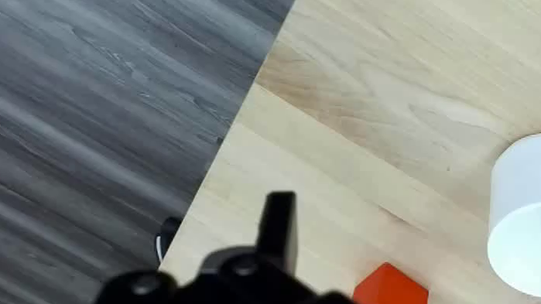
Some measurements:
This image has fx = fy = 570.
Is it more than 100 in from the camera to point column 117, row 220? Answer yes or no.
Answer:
no
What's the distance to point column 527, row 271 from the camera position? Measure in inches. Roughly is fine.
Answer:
14
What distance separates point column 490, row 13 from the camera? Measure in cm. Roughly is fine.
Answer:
36
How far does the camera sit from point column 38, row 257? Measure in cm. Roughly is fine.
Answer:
227
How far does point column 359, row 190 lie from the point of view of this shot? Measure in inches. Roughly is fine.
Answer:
18
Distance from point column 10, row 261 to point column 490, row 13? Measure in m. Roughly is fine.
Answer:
2.34
